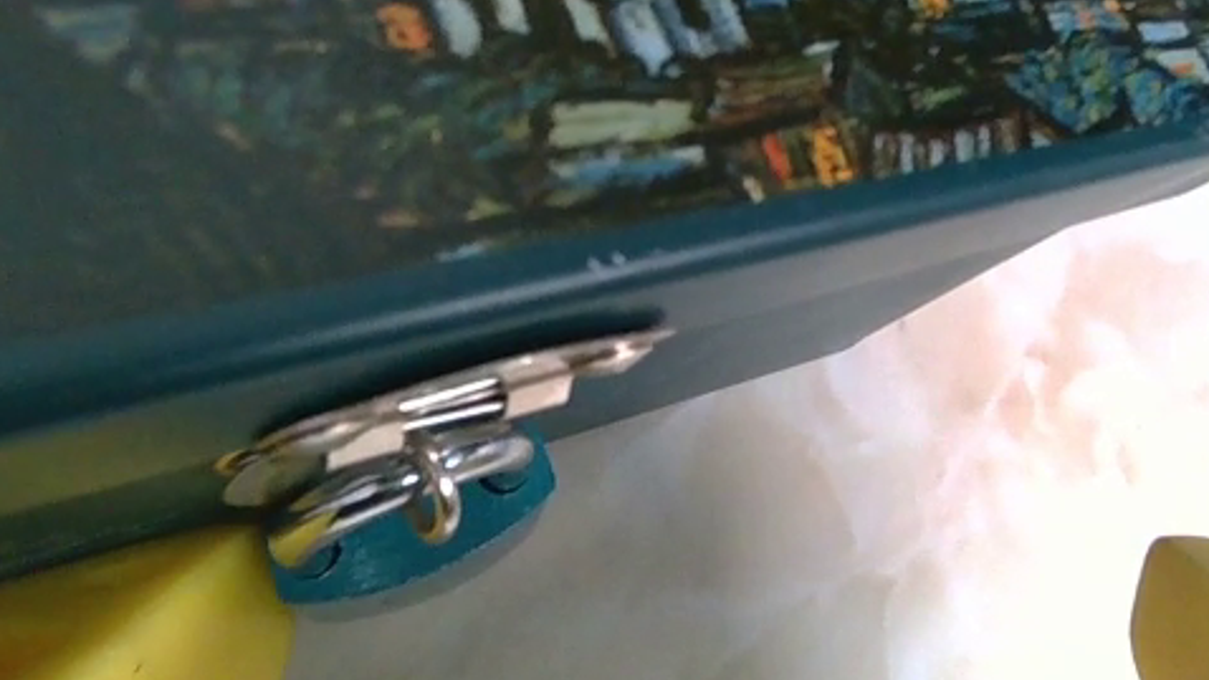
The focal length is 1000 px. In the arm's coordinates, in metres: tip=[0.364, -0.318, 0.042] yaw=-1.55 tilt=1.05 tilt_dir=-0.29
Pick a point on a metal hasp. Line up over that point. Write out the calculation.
Metal hasp: pixel (375, 476)
Going straight down, the gripper lands at: (603, 614)
Error right in the picture ≈ -0.034 m
Error up in the picture ≈ 0.003 m
Picture right, in the arm's axes = (cos(yaw), sin(yaw)) = (cos(-1.55), sin(-1.55)) = (0.021, -1.000)
Picture up, in the arm's axes = (-sin(yaw), cos(yaw)) = (1.000, 0.021)
Move = error right × picture right + error up × picture up = -0.034 × (0.021, -1.000) + 0.003 × (1.000, 0.021) = (0.002, 0.034) m
New position = tip + move = (0.364, -0.318) + (0.002, 0.034) = (0.366, -0.284) m
Length of the move = √(0.002² + 0.034²) = 0.034 m
Already lined up (within 0.02 m)? 0.034 ≥ 0.02, so no
